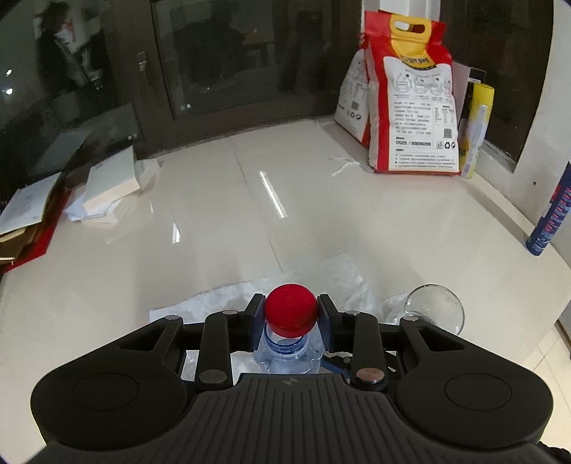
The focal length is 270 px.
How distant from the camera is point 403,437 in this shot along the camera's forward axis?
38 millimetres

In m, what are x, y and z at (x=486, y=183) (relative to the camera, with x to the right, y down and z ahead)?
(0.511, -0.136, 0.562)

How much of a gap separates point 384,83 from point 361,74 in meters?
0.15

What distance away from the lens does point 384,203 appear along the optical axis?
1.706ft

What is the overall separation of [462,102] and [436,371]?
664 mm

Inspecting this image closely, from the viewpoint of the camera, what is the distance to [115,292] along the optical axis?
395 mm

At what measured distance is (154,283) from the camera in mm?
409

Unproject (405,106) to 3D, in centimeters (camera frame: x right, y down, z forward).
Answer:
(23.8, -27.0, 48.2)

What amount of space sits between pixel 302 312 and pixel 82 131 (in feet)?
2.89

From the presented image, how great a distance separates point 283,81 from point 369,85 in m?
0.32

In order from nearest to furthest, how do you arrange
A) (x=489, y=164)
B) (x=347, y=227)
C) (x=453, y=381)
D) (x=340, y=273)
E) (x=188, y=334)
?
(x=453, y=381)
(x=188, y=334)
(x=340, y=273)
(x=347, y=227)
(x=489, y=164)

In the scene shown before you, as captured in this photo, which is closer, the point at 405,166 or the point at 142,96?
the point at 405,166

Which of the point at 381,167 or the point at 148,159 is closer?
the point at 381,167

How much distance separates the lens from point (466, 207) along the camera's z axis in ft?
1.65

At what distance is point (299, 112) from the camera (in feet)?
2.68

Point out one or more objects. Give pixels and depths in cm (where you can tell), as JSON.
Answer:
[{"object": "red cap", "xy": [291, 311], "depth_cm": 13.8}, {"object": "blue can", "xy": [551, 218]}, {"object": "yellow can", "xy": [476, 132], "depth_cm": 48.7}, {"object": "clear glass", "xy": [434, 314]}]

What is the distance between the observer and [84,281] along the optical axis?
0.41m

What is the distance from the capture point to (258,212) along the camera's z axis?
1.715 ft
